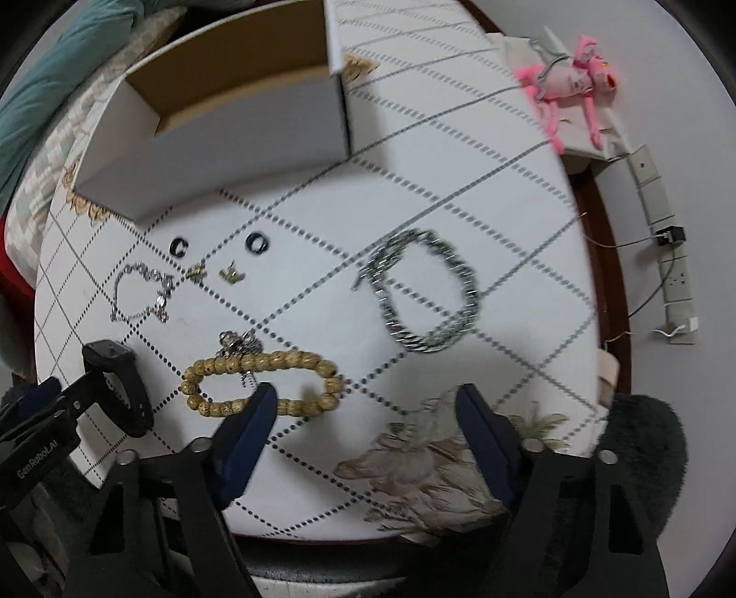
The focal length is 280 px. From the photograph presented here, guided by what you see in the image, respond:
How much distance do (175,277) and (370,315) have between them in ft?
0.42

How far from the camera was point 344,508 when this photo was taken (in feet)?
0.45

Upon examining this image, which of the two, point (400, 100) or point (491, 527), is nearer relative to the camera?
point (491, 527)

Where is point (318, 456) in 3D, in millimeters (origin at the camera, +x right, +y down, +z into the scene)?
(-27, 80, 142)

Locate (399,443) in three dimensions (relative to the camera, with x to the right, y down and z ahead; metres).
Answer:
(0.018, 0.071, 0.142)

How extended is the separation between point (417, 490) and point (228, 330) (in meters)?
0.14

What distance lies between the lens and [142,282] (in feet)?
0.50

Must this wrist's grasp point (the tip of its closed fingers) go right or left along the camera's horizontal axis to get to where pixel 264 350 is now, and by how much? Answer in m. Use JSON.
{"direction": "left", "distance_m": 0.057}

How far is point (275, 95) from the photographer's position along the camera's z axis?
0.09 m

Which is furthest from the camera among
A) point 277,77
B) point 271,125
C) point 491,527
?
point 277,77

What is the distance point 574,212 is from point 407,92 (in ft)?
0.48

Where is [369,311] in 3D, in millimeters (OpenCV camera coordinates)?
(1, -1, 148)

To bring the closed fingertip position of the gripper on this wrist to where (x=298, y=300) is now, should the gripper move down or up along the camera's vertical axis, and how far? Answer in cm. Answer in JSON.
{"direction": "up", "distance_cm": 4.3}

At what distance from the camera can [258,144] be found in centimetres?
12.4

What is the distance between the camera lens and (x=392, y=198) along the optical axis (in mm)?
153

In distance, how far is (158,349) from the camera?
0.15m

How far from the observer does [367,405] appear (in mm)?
144

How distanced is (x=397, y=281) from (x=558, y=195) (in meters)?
0.13

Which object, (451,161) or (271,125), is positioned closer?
(271,125)

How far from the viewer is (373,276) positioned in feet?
0.49

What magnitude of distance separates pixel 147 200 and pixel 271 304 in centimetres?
12.2

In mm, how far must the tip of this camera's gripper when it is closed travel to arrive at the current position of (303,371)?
39

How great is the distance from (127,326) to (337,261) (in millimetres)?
162

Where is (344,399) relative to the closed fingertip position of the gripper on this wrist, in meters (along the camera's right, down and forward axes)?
(-0.012, 0.010, 0.016)

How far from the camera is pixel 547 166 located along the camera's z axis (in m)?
0.15

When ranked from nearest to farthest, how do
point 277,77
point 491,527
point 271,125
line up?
point 271,125
point 491,527
point 277,77
